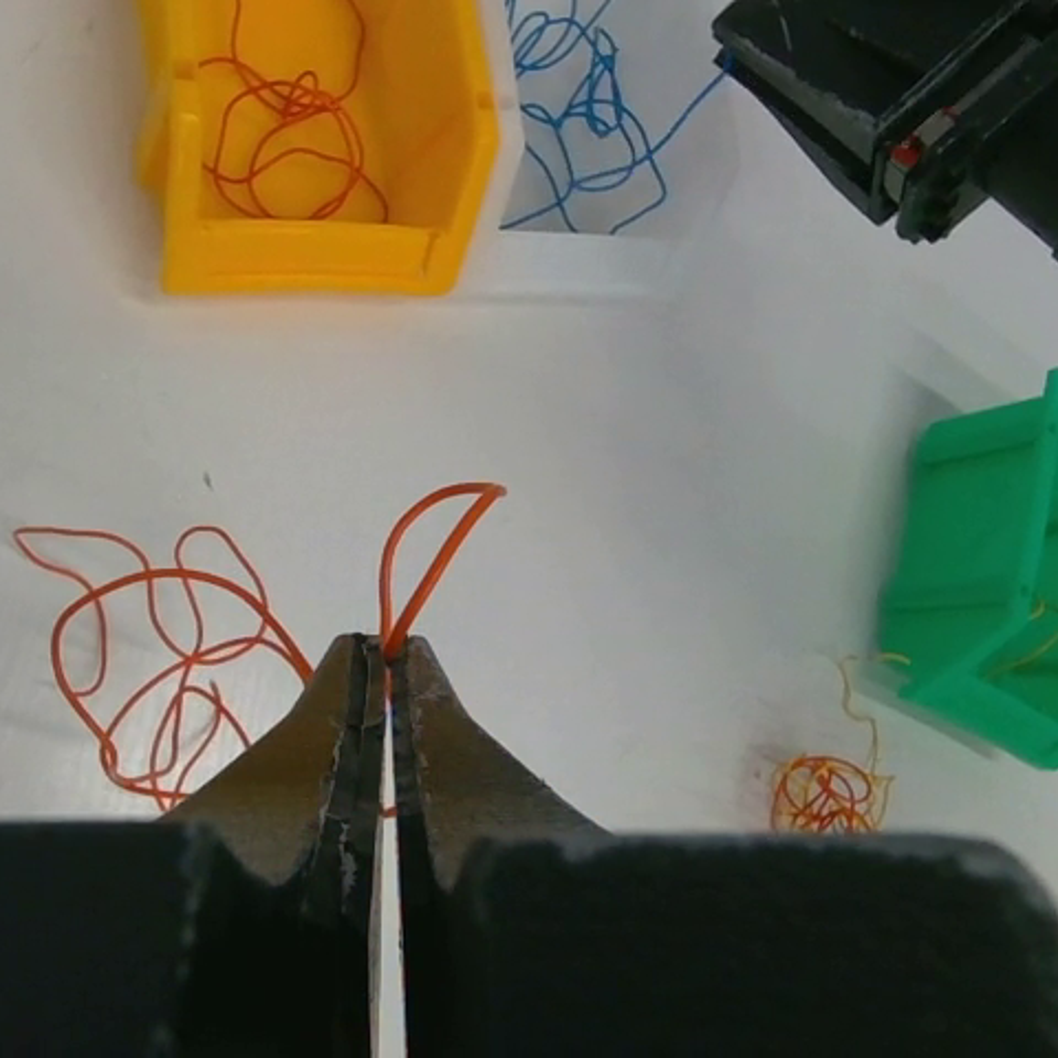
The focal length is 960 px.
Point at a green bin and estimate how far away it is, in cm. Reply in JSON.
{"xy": [1028, 600], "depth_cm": 45.0}
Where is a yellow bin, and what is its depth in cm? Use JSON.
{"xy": [371, 241], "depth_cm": 36.8}
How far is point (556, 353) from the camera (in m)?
0.452
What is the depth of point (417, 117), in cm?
38.6
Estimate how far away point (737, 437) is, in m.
0.493
